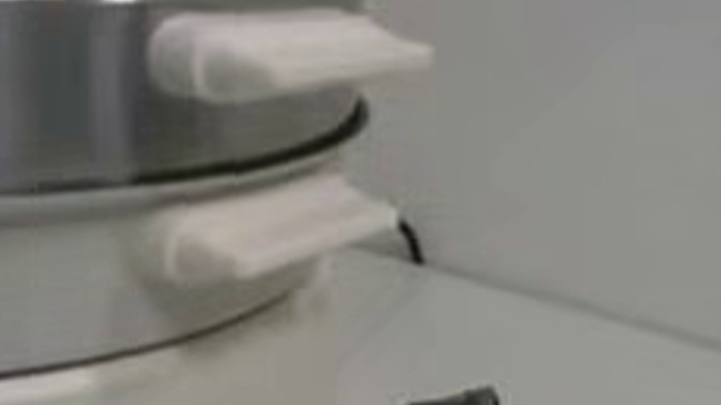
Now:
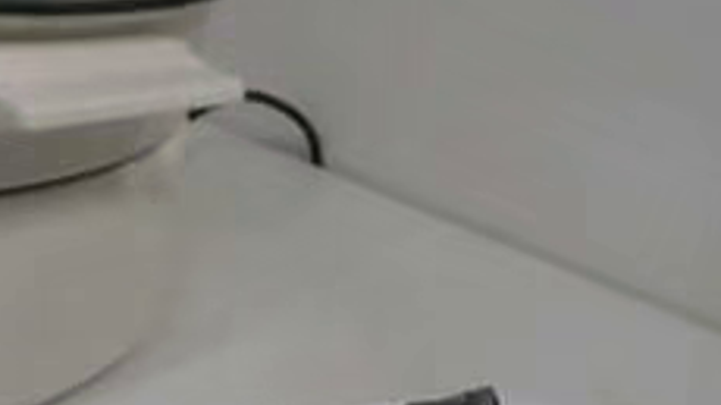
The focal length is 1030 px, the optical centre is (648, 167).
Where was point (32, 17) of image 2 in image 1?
[227, 176]
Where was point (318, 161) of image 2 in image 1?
[419, 260]
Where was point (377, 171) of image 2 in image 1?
[475, 262]
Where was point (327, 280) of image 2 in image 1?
[455, 373]
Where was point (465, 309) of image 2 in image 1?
[585, 386]
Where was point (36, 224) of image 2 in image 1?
[232, 356]
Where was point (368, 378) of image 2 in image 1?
out of view
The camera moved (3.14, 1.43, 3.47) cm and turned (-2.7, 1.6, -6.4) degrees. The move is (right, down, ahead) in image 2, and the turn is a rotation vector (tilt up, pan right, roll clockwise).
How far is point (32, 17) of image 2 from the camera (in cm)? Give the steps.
In image 1: (227, 176)
Lens distortion: small
Without the rotation = (227, 176) rotated by (2.7, -1.6, 6.4) degrees = (197, 78)
Disparity in x = 197 − 32 = 165 px
Pixels from centre = 197 − 648 = -451 px
Depth = (focal length × move right − pixels from centre × move ahead) ÷ disparity = (1030 × 3.14 − (-451) × 3.47) ÷ 165 = (3234.2 − (-1564.97)) ÷ 165 = 4799.17 ÷ 165 = 29.1 cm
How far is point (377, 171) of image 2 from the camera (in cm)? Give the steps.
In image 1: (475, 262)
Lens distortion: small
Without the rotation = (475, 262) rotated by (2.7, -1.6, 6.4) degrees = (439, 192)
Disparity in x = 439 − 377 = 62 px
Pixels from centre = 439 − 648 = -209 px
Depth = (focal length × move right − pixels from centre × move ahead) ÷ disparity = (1030 × 3.14 − (-209) × 3.47) ÷ 62 = (3234.2 − (-725.23)) ÷ 62 = 3959.43 ÷ 62 = 63.9 cm
